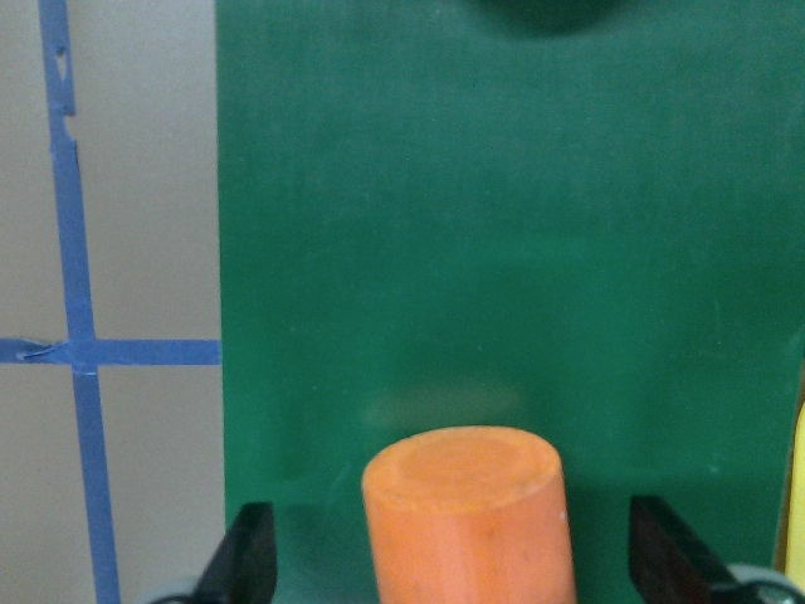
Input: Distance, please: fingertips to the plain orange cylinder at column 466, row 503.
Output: 4.3 centimeters
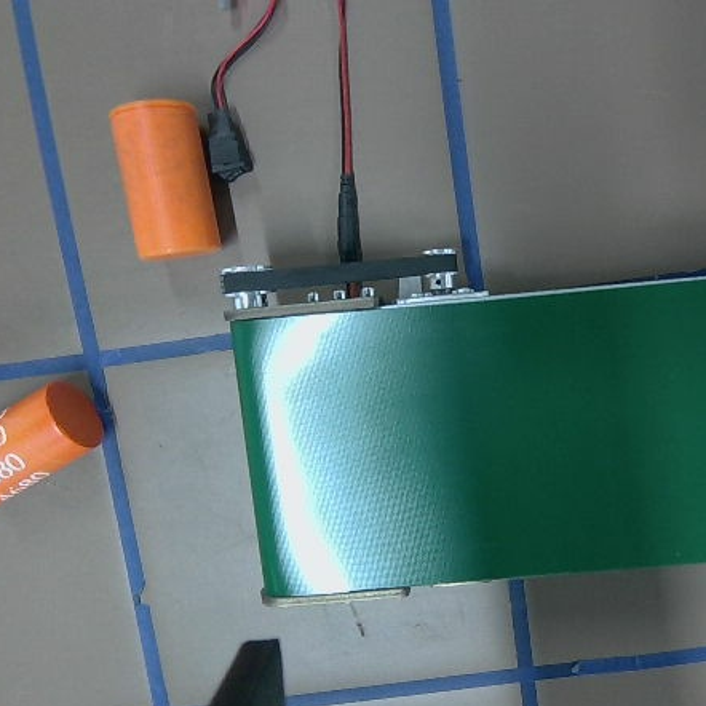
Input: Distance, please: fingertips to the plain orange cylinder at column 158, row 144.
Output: 34.2 centimeters
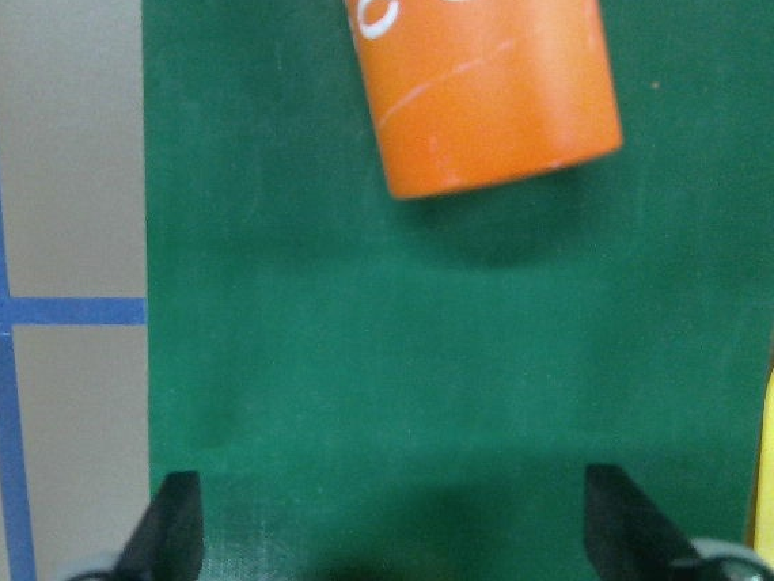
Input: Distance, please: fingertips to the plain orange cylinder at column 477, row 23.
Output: 11.0 centimeters
